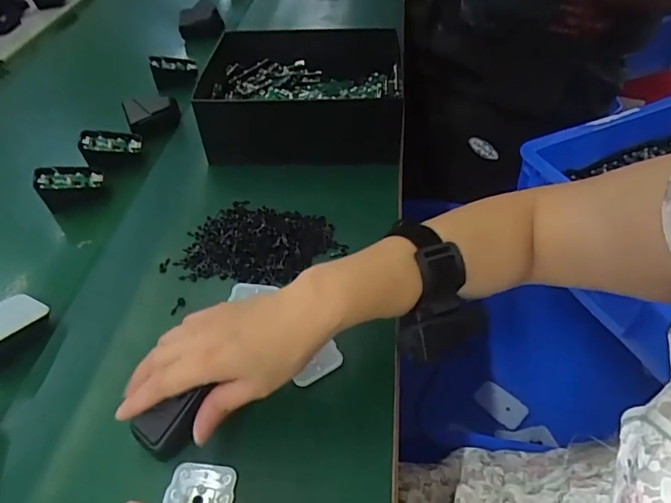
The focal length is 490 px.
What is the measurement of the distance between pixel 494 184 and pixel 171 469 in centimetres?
66.0

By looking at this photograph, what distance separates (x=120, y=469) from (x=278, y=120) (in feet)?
1.181

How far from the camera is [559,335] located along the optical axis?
682 mm

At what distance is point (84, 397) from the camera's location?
0.373 meters

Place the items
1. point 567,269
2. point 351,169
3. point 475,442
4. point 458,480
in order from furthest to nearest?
point 351,169 > point 475,442 > point 458,480 > point 567,269

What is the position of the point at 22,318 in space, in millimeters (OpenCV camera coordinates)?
(-260, 55, 404)

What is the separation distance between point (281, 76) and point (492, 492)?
20.13 inches

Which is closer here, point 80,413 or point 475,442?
point 80,413

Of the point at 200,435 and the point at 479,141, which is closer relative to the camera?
the point at 200,435

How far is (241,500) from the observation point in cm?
32.0

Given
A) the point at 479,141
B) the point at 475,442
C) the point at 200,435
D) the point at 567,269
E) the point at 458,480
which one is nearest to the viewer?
the point at 200,435

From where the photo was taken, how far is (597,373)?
663mm

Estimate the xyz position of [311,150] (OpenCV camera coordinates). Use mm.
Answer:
(-27, -116, 556)

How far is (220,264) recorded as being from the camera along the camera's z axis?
46.2 centimetres

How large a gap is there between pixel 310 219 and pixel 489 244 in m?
0.198

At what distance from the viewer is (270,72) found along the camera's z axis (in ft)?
2.018

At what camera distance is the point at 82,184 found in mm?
531

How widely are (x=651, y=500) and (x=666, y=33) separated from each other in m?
0.986

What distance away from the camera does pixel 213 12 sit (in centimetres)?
79.7

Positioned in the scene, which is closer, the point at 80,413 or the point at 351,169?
the point at 80,413

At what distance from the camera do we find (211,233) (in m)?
0.488

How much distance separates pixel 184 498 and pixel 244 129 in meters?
0.368

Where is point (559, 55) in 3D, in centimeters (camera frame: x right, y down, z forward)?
(34.2, -29.9, 74.2)
